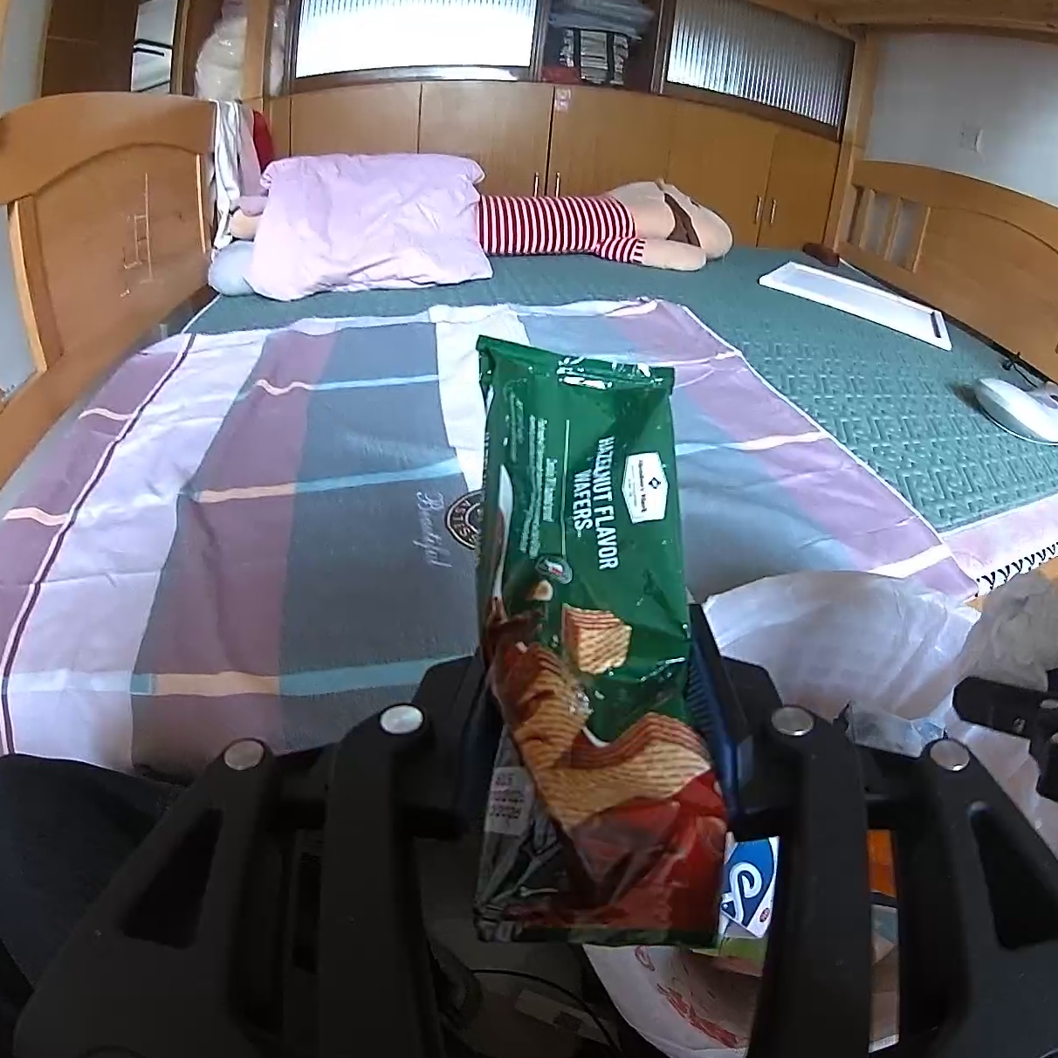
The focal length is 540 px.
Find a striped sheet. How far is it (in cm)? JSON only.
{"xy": [265, 485], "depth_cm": 41.7}
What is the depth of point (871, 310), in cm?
115.0
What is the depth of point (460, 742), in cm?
7.3
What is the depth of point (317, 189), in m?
0.886
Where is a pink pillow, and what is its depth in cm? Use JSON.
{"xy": [372, 223], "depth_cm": 89.8}
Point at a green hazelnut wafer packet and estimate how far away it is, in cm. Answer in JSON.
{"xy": [584, 556], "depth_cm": 9.9}
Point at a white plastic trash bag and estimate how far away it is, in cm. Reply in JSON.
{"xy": [842, 634], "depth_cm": 29.5}
